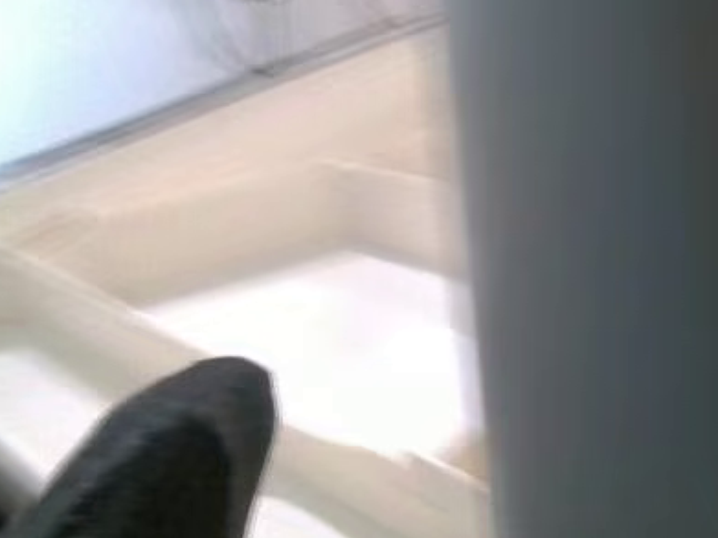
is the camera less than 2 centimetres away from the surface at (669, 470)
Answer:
no
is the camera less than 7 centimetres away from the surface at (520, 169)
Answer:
yes
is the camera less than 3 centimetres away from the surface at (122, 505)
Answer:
no
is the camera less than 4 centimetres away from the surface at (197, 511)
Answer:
no
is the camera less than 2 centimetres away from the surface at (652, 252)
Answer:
no
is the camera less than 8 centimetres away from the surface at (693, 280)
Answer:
yes
